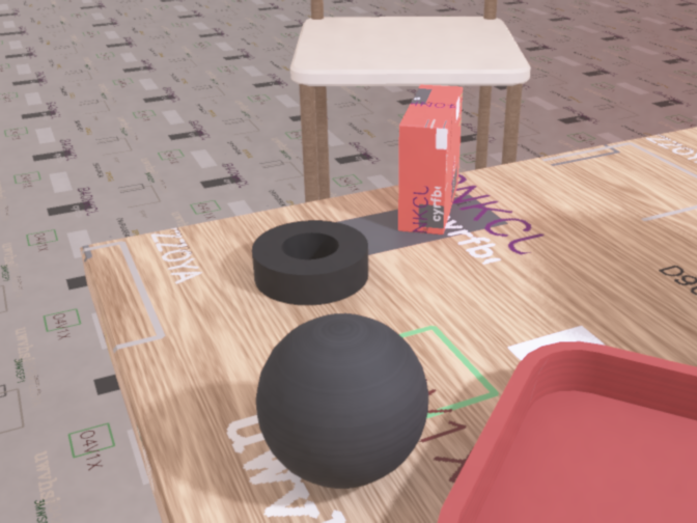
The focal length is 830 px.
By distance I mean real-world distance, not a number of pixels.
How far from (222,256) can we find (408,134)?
0.13 metres

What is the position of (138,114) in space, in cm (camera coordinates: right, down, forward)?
(-66.7, -46.7, 267.8)

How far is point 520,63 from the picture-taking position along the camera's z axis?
1504 millimetres

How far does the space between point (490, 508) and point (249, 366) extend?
14.0cm

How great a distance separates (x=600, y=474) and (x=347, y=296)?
0.17 meters

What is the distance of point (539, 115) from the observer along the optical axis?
2618 mm

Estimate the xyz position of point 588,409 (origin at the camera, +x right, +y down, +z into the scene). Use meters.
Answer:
(0.105, 0.065, 0.359)

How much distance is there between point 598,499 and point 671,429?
2.25 inches

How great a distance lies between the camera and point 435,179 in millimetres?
496

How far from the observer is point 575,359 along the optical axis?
362 millimetres

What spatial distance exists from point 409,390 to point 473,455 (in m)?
0.04

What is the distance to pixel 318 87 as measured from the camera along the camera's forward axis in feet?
6.21

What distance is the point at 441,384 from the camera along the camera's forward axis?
15.06 inches

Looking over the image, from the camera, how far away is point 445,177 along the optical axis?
49.4 centimetres

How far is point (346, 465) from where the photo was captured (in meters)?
0.29

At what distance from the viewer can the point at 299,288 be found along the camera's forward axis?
1.445 ft

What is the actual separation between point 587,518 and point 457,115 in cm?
29.8

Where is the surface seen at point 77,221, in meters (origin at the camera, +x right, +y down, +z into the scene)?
(-0.645, -0.095, 2.012)
